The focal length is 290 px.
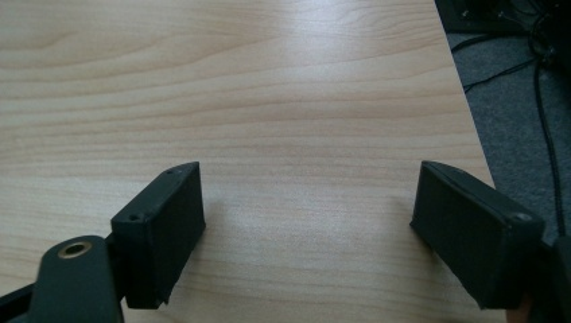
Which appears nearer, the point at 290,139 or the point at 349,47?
the point at 290,139

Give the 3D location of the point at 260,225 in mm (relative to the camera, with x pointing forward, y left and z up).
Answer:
(103, 9, -23)

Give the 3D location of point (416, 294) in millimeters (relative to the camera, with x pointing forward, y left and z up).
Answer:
(92, -42, -42)

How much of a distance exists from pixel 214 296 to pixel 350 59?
0.389 ft

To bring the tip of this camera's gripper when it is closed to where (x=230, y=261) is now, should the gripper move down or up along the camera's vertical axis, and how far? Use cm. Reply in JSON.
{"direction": "down", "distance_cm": 2.7}

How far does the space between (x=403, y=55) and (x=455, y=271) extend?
0.108 metres

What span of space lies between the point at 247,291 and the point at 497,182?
3.330 ft

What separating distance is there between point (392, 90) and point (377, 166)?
0.041 meters

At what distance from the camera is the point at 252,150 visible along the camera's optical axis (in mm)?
118

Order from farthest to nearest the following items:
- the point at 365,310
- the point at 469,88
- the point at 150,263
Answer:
the point at 469,88
the point at 365,310
the point at 150,263

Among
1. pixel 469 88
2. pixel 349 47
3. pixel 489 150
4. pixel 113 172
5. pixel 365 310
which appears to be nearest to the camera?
pixel 365 310

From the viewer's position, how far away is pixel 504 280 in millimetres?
62

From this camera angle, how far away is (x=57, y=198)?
10.9 cm

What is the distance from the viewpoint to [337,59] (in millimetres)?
143

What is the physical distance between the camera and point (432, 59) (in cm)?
14.2

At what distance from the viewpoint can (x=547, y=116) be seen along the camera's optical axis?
39.03 inches

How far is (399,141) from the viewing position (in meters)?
0.119

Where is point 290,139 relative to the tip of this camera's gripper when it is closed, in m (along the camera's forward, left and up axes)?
(0.008, 0.007, 0.016)

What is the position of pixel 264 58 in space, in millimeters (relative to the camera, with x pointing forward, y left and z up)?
(144, 10, 51)

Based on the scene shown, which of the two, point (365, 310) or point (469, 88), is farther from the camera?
point (469, 88)

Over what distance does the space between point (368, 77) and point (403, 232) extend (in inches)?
2.89

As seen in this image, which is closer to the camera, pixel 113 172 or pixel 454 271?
pixel 454 271

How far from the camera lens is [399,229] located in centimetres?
10.2

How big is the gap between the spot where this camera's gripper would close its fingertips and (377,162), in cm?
2.8

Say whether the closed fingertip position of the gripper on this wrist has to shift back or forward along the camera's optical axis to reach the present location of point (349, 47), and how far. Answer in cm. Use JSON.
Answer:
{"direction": "forward", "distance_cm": 3.5}

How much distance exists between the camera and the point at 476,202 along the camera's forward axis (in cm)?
6.6

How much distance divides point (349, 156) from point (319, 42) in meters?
0.068
